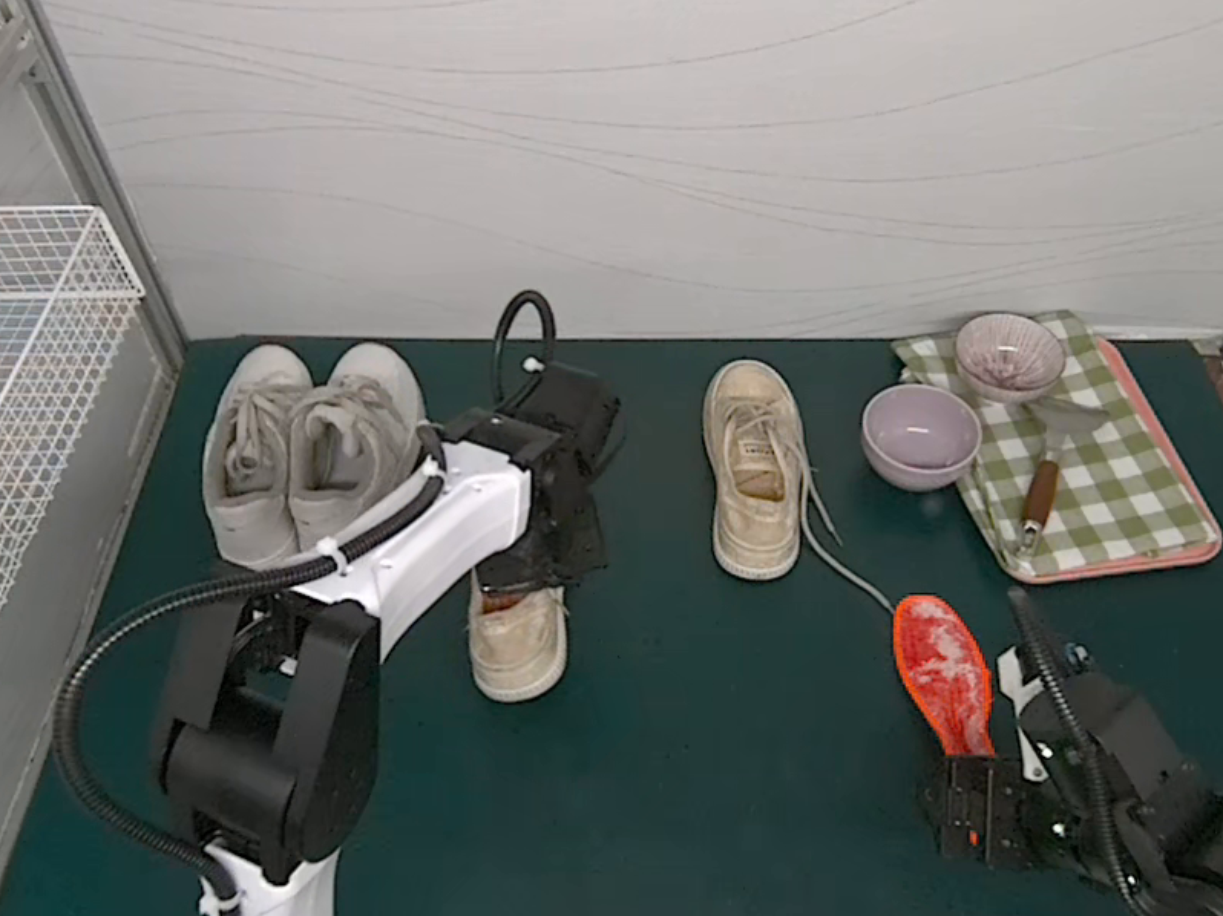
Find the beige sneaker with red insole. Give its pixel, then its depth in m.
(751, 409), 1.079 m
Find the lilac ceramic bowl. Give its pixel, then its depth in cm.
(917, 435), 112.5 cm
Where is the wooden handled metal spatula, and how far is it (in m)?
(1062, 425), 1.136 m
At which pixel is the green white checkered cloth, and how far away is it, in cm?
(1095, 503), 109.6 cm
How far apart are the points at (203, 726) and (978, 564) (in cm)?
75.1
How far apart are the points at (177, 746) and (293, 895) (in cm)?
9.3
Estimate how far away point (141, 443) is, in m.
1.202
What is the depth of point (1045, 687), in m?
0.598
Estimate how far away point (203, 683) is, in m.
0.527
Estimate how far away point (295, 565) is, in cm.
55.4
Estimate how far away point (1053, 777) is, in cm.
61.8
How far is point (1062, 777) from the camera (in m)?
0.614
